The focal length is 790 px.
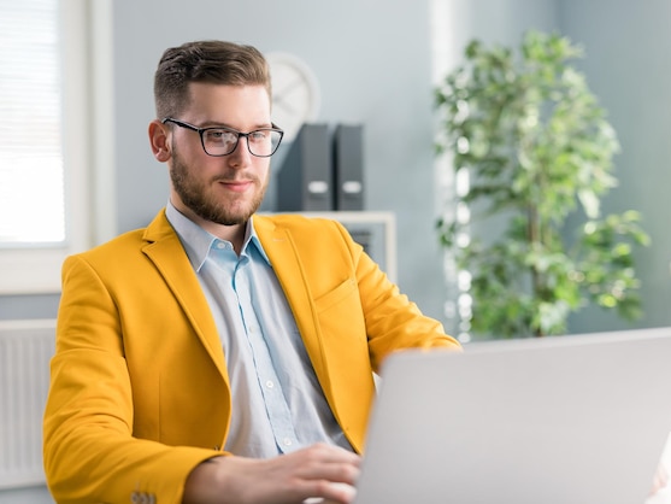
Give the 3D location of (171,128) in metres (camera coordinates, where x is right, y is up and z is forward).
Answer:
(-0.28, 0.21, 1.36)

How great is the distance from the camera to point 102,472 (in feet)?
3.07

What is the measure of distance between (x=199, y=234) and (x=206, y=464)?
59 centimetres

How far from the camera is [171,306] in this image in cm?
123

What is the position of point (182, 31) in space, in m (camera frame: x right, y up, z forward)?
(-0.59, 0.85, 3.05)

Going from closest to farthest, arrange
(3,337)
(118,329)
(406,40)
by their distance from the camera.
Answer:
(118,329)
(3,337)
(406,40)

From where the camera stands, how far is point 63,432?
1019 mm

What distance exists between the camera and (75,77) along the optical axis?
9.83ft

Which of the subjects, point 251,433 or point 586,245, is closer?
point 251,433

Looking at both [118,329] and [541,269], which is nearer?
[118,329]

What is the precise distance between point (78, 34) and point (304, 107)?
0.90 metres

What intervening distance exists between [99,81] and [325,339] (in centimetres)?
200

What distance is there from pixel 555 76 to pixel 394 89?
78 cm

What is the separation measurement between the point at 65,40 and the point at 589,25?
7.29 feet

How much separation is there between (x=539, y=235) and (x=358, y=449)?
2063mm

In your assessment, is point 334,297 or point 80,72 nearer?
point 334,297

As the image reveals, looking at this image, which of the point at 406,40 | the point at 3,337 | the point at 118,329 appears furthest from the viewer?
the point at 406,40

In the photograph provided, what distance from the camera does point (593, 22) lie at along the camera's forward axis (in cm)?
349

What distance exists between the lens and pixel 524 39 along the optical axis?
3.53 m

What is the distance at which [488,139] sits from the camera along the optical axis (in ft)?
10.1

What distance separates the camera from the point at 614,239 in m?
3.32

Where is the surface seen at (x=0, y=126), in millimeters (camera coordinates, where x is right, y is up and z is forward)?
(-1247, 469, 2935)

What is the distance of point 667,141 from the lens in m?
3.10
